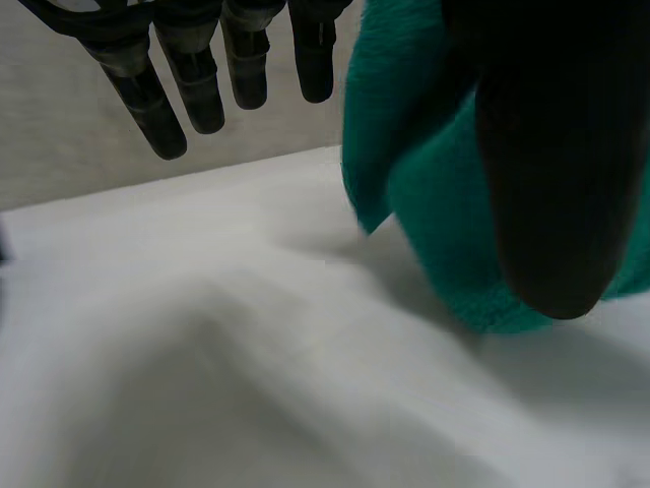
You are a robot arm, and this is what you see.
**Tell me which of the spot at (x=335, y=88) and the spot at (x=311, y=164) is more distant from the lens.
A) the spot at (x=335, y=88)
B) the spot at (x=311, y=164)**
A) the spot at (x=335, y=88)

**Tell me which of the spot at (x=336, y=52) and the spot at (x=2, y=214) is more distant from the lens.
A) the spot at (x=336, y=52)
B) the spot at (x=2, y=214)**
A) the spot at (x=336, y=52)

**Tell me which of the spot at (x=262, y=111) and the spot at (x=113, y=169) is more distant from the lens.
A) the spot at (x=113, y=169)
B) the spot at (x=262, y=111)**
B) the spot at (x=262, y=111)

**Give the 3D distance separating the spot at (x=336, y=52) and the spot at (x=2, y=214).
A) 656 mm
B) 459 mm
C) 321 mm**
A) 656 mm

**what depth is the spot at (x=278, y=24) at
A) 1399 mm
B) 729 mm
C) 380 mm
D) 2686 mm**
B) 729 mm

**distance the spot at (x=262, y=111) and the spot at (x=335, y=88)
A) 191 mm
B) 135 mm**
A) 191 mm

**The spot at (x=113, y=169) and the spot at (x=278, y=24): distance?
A) 395 mm
B) 1338 mm
C) 727 mm**
A) 395 mm

